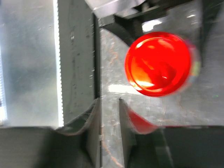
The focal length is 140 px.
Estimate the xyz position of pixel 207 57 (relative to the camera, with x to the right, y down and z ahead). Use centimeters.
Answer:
(15.3, -4.3, 21.5)

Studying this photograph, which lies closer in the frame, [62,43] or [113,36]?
[113,36]

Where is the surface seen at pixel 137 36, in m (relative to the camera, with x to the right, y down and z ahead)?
(0.037, -0.069, 0.193)

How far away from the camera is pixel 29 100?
0.47 m

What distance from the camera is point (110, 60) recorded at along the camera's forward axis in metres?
0.30

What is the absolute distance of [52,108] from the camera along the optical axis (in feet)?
1.37

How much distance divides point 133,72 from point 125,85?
15.1cm

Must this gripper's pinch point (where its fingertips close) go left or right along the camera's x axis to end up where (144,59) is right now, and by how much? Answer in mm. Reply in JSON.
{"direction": "right", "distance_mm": 34}

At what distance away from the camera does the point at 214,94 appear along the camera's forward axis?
216 millimetres

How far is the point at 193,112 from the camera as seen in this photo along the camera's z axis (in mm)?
234

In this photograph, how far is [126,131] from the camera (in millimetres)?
80

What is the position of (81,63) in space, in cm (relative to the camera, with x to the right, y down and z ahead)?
(-7.6, -5.1, 34.4)

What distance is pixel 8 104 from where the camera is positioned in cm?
55.2

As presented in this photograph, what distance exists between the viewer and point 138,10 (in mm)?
179

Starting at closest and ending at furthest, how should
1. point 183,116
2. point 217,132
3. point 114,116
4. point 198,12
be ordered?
point 217,132 < point 198,12 < point 183,116 < point 114,116

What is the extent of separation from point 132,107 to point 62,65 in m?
0.22

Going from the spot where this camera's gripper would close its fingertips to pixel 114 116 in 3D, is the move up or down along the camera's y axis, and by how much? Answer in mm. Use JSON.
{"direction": "down", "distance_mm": 54}

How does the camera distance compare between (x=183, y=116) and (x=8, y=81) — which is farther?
(x=8, y=81)

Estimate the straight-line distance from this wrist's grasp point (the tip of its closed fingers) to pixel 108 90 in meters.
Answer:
0.17

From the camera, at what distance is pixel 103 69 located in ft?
1.03

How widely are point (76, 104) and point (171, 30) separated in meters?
0.28

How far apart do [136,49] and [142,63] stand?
0.59 inches

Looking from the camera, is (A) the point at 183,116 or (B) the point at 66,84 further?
(B) the point at 66,84

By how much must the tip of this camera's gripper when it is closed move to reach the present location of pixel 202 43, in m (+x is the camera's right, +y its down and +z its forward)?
(0.107, -0.068, 0.008)

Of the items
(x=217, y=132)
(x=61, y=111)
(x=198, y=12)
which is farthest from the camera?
(x=61, y=111)

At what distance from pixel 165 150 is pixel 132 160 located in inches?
1.55

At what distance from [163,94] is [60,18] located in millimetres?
348
